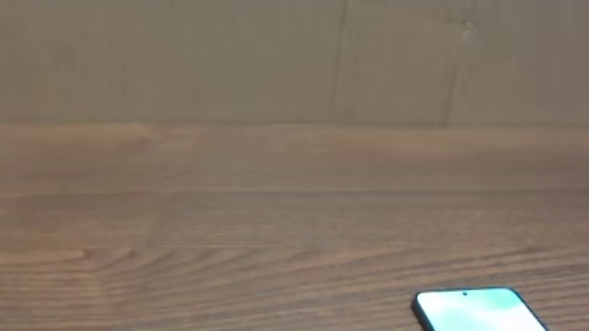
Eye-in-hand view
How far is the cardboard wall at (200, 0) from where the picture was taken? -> 559 mm
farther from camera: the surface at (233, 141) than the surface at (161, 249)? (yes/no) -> Yes
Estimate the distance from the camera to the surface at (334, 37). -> 603 mm
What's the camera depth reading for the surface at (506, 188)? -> 533 mm
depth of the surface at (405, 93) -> 649 mm
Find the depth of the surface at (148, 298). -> 340 mm
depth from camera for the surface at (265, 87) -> 614 mm
